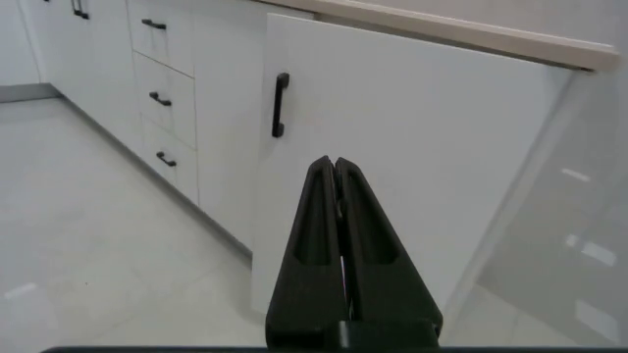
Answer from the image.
What's the range from the camera to point [47, 238]?

102.0 centimetres

How much further from the camera does point [17, 59] appear to be than point [482, 41]?

118.9 centimetres

In this picture, how far from the camera is point [96, 198]?

123.3 centimetres

Distance from camera: which is greater, point [34, 287] or point [345, 119]?

Point [34, 287]

